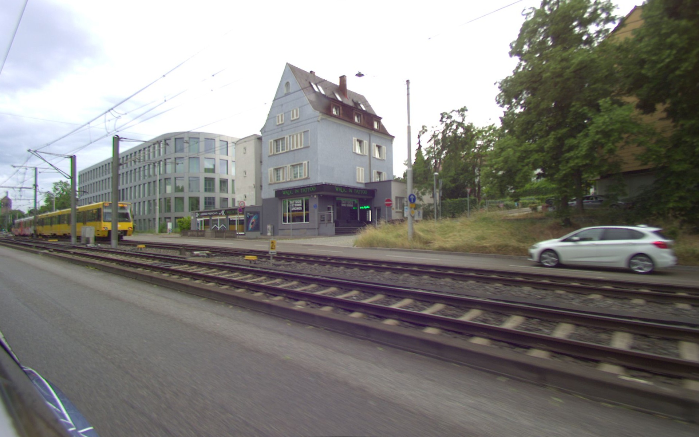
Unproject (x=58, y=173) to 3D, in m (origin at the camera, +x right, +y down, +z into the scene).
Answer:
(-23.79, -3.59, 30.28)

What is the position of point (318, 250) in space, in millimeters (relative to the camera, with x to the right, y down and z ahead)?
(-1628, 2002, 22976)

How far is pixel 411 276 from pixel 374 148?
107ft

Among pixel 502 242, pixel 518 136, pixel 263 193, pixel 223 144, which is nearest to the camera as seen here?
pixel 502 242

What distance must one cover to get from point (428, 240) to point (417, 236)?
771mm

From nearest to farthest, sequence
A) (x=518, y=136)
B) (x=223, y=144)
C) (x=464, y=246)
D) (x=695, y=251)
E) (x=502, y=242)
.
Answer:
(x=695, y=251) → (x=502, y=242) → (x=464, y=246) → (x=518, y=136) → (x=223, y=144)

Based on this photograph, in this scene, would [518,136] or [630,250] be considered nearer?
[630,250]

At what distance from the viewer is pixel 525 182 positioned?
17.1 m

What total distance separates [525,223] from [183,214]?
59269mm

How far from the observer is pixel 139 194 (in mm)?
75461

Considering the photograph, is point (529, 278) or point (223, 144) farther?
point (223, 144)

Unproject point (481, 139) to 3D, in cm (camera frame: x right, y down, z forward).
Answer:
(1752, -963, 4646)

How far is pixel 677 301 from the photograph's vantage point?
668 cm

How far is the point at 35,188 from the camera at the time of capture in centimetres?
5649

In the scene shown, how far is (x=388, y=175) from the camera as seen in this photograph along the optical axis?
4366cm

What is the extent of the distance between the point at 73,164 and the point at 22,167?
3519 mm

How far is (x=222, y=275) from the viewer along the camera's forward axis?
35.1ft

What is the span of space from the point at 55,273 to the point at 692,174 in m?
24.7

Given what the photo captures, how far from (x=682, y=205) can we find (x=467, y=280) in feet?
40.1

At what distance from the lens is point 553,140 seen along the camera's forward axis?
1754cm

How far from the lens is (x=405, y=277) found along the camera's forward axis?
32.8ft

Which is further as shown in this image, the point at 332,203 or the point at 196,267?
the point at 332,203

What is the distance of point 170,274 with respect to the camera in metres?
10.4
